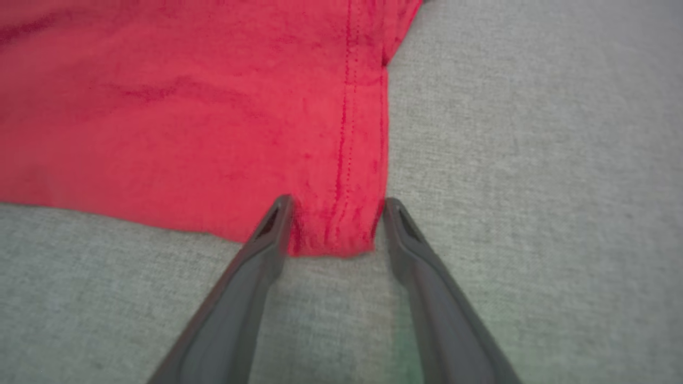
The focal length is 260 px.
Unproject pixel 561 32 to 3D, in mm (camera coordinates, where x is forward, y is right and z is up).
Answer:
(150, 133, 94)

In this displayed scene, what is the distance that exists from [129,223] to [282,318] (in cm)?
7.0

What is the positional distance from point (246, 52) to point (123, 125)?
0.063 m

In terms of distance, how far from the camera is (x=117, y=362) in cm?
8.0

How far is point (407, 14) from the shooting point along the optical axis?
13.7cm

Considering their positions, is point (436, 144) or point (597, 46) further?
point (597, 46)

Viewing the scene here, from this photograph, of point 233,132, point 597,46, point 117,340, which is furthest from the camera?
point 597,46

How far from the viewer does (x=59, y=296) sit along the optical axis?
0.088 metres

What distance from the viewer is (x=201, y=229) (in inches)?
3.78

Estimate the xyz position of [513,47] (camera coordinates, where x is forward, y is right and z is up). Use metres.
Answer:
(0.140, 0.096, 0.078)

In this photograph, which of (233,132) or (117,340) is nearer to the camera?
(117,340)

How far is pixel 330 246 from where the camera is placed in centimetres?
9.2

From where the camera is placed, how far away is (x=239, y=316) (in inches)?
2.48

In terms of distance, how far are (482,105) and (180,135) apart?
0.135 metres

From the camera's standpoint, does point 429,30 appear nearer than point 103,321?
No

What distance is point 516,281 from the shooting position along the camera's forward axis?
0.288ft

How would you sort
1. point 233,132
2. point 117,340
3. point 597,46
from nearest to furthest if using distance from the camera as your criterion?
1. point 117,340
2. point 233,132
3. point 597,46

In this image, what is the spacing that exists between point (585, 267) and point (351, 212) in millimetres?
86

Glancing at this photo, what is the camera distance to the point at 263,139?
11.0cm

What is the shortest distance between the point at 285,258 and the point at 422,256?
0.046m

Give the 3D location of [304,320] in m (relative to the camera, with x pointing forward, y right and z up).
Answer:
(0.084, -0.012, -0.043)

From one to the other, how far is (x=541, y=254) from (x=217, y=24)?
167mm

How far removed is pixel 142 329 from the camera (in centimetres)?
8.4
